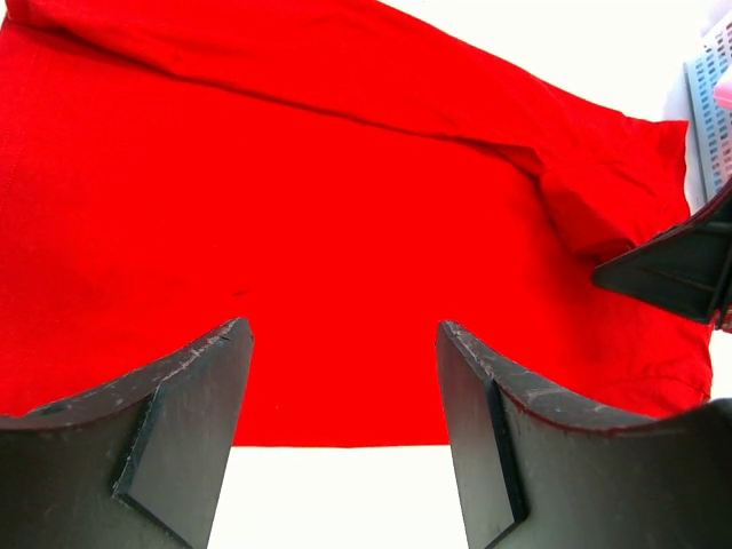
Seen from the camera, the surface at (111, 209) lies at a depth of 23.7 cm.
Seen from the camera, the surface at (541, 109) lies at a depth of 41.4 cm.
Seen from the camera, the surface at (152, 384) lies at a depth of 9.0 cm.
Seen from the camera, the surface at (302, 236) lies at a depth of 28.3 cm.
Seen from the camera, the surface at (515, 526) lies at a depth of 7.7 cm.
